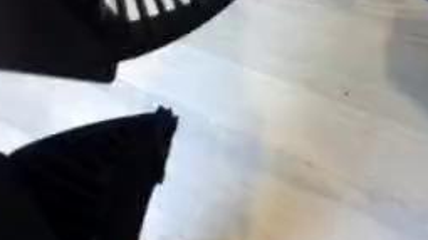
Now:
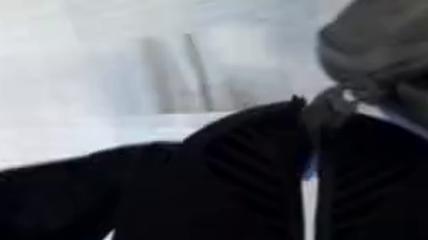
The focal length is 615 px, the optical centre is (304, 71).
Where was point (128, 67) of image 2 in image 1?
out of view
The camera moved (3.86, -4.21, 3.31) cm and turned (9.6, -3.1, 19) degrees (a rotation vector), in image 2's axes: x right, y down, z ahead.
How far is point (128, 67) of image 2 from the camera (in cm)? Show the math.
Match in image 1: out of view, so can't triangulate
Depth: about 37.8 cm
